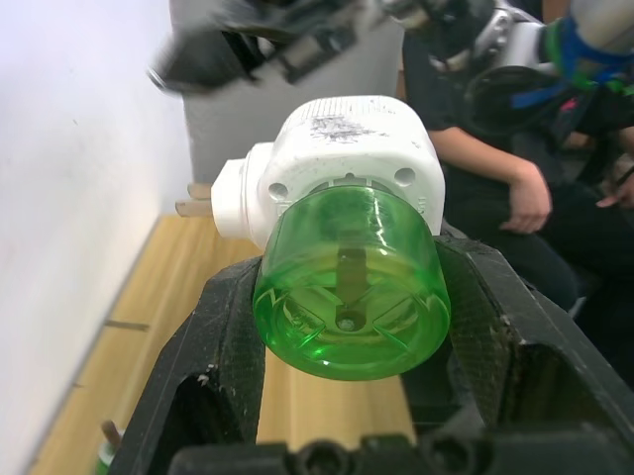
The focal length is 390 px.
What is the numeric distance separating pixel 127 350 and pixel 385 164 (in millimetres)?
339

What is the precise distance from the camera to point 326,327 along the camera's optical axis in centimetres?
8.9

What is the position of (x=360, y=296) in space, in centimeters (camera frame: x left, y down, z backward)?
(-1.0, 1.3, -8.3)

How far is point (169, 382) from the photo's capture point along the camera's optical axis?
0.061 meters

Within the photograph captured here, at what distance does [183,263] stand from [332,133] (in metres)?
0.393

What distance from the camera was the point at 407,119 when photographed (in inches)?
4.39

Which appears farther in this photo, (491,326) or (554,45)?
(554,45)

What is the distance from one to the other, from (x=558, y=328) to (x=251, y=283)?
0.064 metres

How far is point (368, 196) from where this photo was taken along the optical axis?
0.093 m

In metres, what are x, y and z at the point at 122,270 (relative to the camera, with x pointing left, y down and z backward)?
(0.212, 0.037, -0.425)

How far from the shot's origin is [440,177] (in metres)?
0.103

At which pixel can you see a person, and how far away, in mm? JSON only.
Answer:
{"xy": [515, 188], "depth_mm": 824}

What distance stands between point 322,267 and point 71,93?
344 mm

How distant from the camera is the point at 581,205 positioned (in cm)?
88.4

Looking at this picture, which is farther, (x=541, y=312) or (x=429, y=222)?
(x=429, y=222)

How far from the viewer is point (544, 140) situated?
876mm

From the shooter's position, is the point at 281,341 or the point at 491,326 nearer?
the point at 491,326

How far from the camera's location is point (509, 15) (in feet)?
0.952
